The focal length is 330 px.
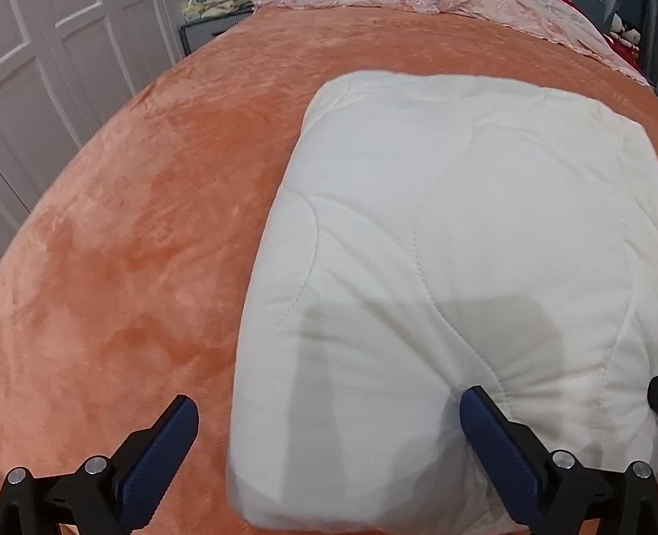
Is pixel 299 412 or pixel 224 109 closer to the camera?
pixel 299 412

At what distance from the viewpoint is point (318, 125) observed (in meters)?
0.189

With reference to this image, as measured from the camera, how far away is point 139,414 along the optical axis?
167 mm

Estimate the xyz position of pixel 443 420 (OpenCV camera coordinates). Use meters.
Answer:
(0.039, 0.051, 0.097)

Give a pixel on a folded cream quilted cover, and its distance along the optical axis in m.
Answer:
[459, 250], 0.119 m

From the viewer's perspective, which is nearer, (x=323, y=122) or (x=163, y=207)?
(x=323, y=122)

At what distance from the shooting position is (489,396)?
9.2 centimetres

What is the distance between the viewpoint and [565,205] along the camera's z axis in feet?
0.386

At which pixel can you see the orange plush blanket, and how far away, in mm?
(111, 300), 218 mm

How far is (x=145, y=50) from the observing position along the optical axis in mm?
1126

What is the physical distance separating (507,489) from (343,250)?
101 mm

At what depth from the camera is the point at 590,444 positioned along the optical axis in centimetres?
8.0

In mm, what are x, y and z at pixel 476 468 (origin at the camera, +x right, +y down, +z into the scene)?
(51, 67, 89)

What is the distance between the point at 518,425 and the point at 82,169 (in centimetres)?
52.8

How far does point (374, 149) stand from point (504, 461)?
14.3 cm

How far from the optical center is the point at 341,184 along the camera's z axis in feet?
0.478

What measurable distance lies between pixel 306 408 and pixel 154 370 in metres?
0.135

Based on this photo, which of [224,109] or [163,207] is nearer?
[163,207]

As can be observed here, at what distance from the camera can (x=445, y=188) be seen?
0.133m
